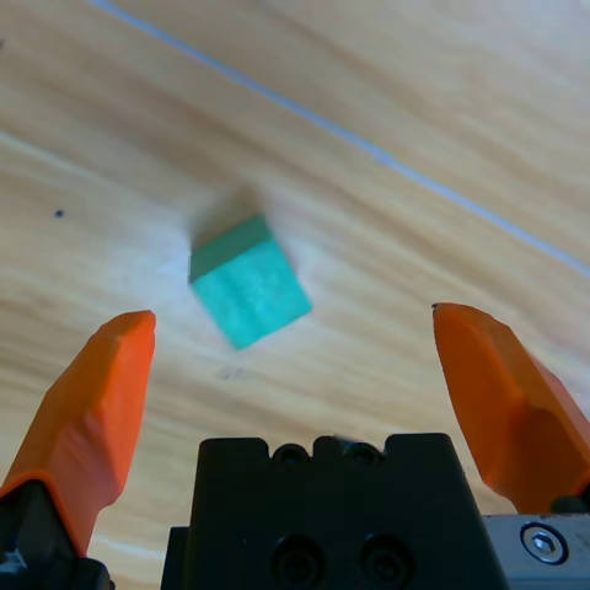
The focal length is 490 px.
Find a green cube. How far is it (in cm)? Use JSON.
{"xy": [242, 277], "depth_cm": 20.5}
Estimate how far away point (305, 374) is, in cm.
27.7
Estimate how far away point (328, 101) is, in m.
0.219
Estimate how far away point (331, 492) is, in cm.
7.1
